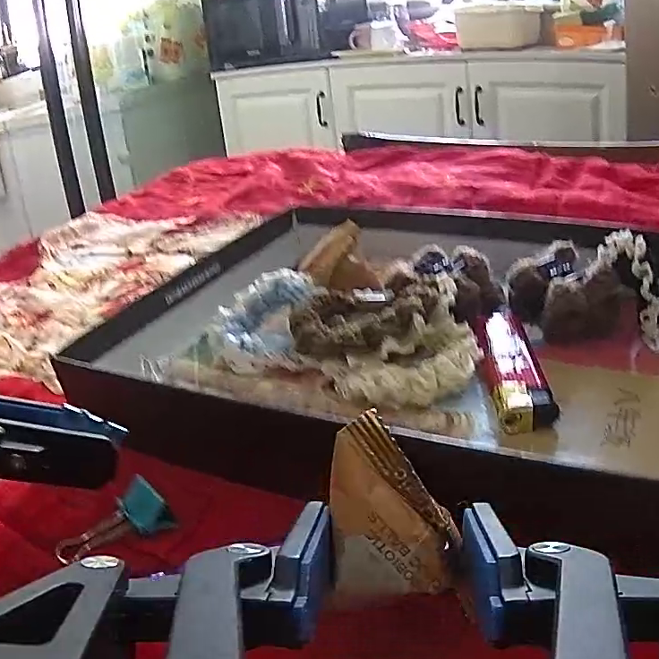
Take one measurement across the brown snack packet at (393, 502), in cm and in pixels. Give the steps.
True size: about 3.4 cm
Edge pixels: (390, 435), (398, 594)
Size in the image = sqrt((398 - 390)^2 + (594 - 435)^2) = 159 px
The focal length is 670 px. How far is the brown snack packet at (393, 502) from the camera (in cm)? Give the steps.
Depth = focal length * true size / size in the image = 670 * 3.4 / 159 = 14.3 cm
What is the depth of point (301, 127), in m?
2.054
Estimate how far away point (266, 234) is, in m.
0.425
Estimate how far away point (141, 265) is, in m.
0.494
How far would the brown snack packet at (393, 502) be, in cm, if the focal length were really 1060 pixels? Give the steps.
Depth = focal length * true size / size in the image = 1060 * 3.4 / 159 = 22.7 cm
